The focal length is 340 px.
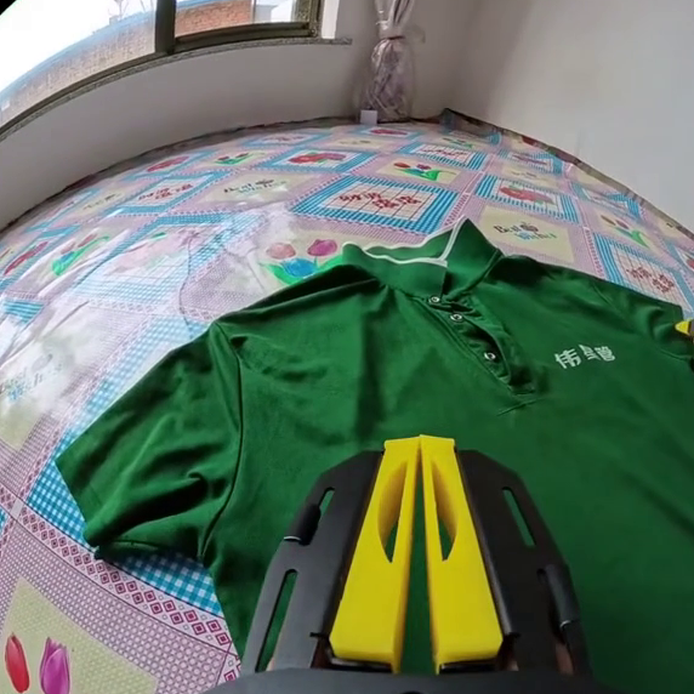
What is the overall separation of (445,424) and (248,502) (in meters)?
0.186

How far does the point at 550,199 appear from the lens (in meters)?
0.878

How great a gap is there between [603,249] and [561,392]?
1.859 feet

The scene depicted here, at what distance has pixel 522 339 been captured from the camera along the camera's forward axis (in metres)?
0.393

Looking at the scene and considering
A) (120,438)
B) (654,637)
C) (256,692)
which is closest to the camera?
(256,692)

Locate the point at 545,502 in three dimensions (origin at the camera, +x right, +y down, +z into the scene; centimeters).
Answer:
(16.9, 12.8, 23.7)

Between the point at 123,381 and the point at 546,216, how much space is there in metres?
0.914

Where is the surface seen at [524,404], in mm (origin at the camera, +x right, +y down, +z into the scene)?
(181, 52, 316)

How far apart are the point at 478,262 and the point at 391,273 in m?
0.133

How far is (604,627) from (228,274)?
610 millimetres

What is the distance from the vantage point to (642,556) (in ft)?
0.610

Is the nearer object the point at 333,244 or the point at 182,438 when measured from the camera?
the point at 182,438

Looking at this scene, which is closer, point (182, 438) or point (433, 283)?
point (182, 438)

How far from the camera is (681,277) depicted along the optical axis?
2.098 ft

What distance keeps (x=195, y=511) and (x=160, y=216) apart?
0.719m

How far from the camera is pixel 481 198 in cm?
80.0

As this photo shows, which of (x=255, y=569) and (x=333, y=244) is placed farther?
(x=333, y=244)

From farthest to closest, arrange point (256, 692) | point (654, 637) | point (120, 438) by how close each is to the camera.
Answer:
point (120, 438)
point (654, 637)
point (256, 692)

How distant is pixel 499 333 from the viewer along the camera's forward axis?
372mm

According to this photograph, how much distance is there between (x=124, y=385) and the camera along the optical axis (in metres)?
0.365

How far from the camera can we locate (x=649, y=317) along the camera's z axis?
454 mm

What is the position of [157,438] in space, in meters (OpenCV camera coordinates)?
(-0.186, 0.075, 0.303)

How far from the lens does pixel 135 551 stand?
0.228 meters
